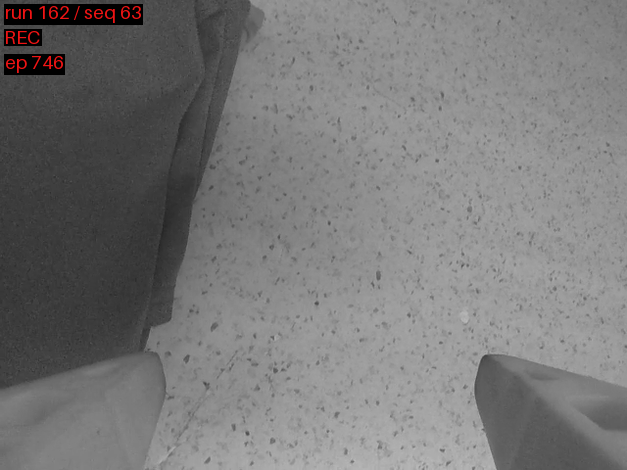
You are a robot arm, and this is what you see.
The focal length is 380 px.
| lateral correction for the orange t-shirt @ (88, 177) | left by 9 cm |
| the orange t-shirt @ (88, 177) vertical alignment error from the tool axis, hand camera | up by 3 cm |
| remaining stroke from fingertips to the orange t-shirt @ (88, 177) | 7 cm |
